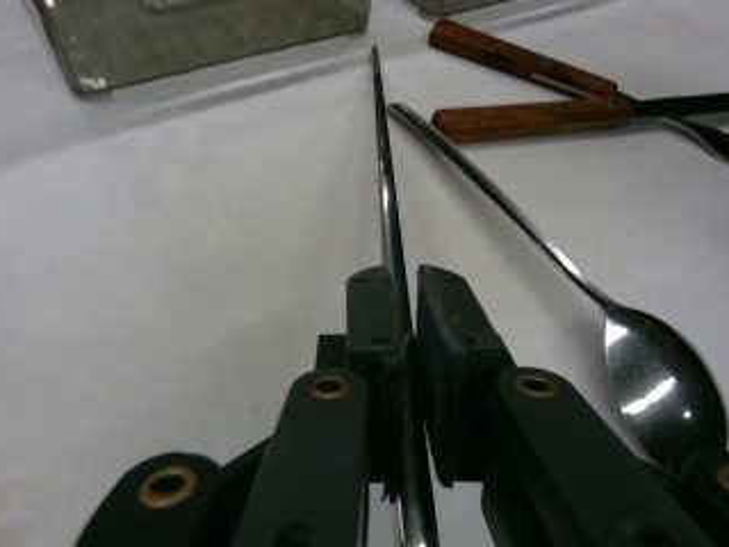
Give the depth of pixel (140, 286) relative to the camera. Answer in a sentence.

Looking through the camera, pixel (140, 286) is about 0.160 meters away.

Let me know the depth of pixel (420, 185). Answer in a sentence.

The photo places pixel (420, 185) at a depth of 0.202 meters.

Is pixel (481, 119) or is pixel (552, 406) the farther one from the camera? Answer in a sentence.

In terms of distance to the camera, between pixel (481, 119) and pixel (552, 406) the larger belongs to pixel (481, 119).

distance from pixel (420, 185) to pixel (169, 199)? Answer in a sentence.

The distance from pixel (420, 185) to pixel (169, 199) is 0.097 meters.

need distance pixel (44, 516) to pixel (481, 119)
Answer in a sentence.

The direct distance between pixel (44, 516) and pixel (481, 119) works out to 0.204 meters.

